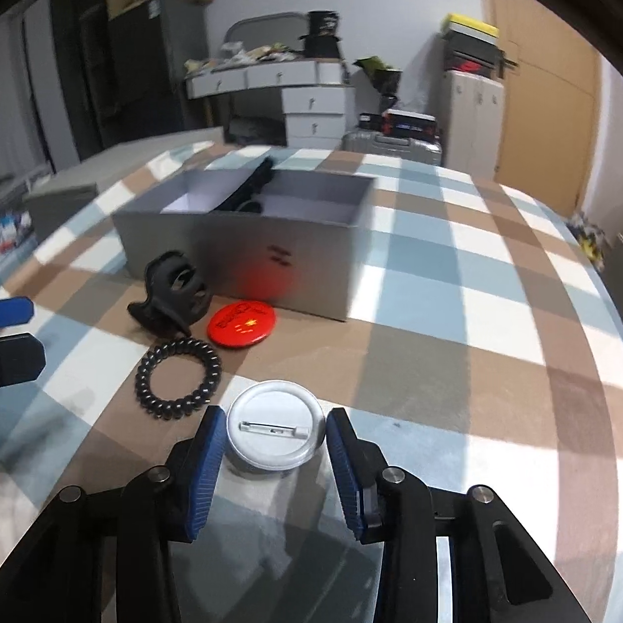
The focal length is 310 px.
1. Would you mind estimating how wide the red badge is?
About 42 mm across.
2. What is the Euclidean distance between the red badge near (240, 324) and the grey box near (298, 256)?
Roughly 53 mm in a straight line.
